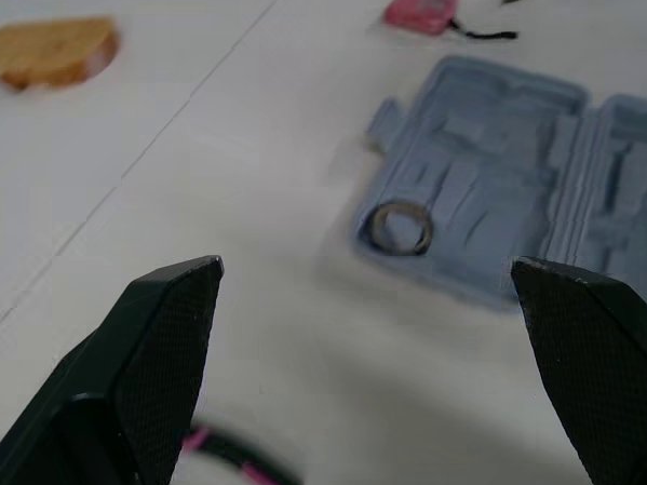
<question>please estimate depth for the surface at column 558, row 302
Roughly is fine. Tell me briefly.</question>
<answer>Depth: 82 mm.</answer>
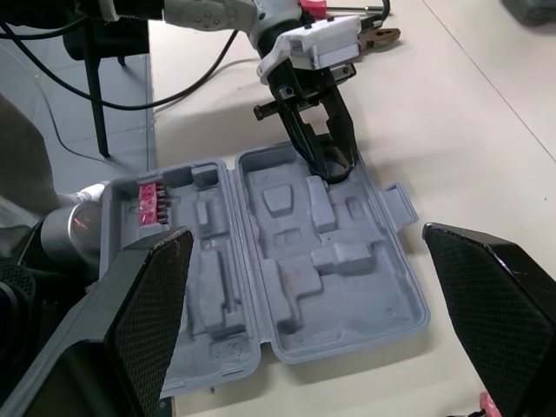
<question>please estimate depth for the surface at column 207, row 24
Roughly is fine. Tell me briefly.</question>
<answer>Depth: 305 mm.</answer>
